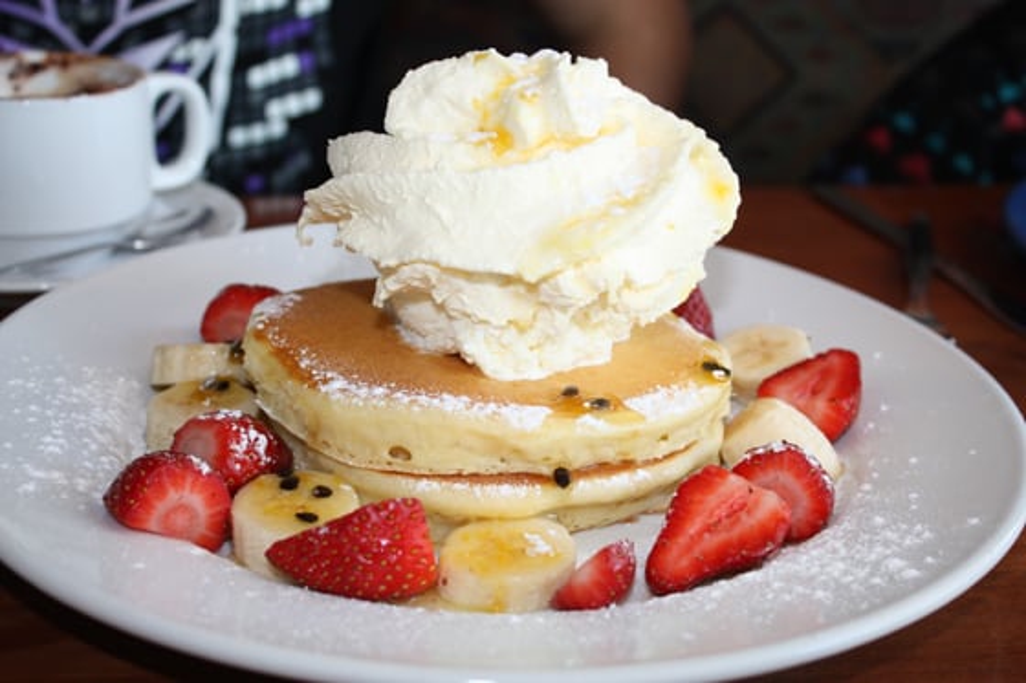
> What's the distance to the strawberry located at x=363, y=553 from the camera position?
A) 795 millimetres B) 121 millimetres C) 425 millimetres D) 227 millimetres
C
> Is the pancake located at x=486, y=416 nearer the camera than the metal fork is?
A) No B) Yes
B
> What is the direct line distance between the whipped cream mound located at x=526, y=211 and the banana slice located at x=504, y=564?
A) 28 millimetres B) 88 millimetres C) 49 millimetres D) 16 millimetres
B
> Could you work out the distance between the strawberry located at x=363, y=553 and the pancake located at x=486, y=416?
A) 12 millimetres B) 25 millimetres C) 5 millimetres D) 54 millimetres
D
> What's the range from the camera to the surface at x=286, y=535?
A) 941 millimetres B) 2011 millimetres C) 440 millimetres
C
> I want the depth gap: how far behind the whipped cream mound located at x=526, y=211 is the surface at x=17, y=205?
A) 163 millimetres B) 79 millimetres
A
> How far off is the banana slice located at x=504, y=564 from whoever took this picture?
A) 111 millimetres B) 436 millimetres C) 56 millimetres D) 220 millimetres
B
